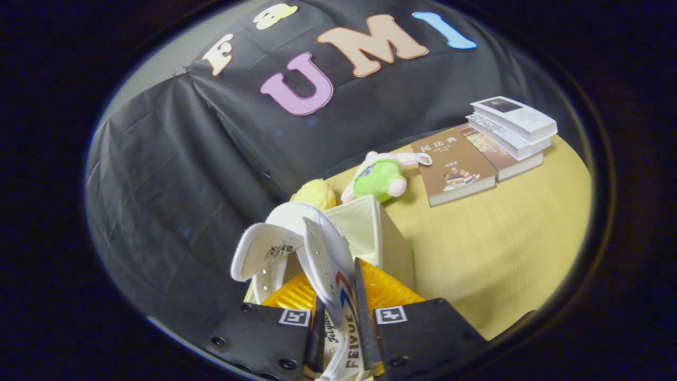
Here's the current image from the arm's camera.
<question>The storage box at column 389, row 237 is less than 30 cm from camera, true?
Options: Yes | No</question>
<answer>Yes</answer>
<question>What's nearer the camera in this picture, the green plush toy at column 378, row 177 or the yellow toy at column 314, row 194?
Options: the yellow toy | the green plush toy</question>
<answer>the green plush toy</answer>
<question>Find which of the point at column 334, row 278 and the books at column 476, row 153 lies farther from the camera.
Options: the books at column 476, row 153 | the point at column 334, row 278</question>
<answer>the books at column 476, row 153</answer>
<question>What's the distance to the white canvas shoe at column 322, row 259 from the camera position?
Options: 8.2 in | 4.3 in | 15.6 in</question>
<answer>4.3 in</answer>
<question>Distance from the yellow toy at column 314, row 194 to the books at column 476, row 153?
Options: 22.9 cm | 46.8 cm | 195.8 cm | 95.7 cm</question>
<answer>46.8 cm</answer>
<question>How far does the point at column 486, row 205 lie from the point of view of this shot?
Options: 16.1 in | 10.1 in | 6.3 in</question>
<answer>10.1 in</answer>
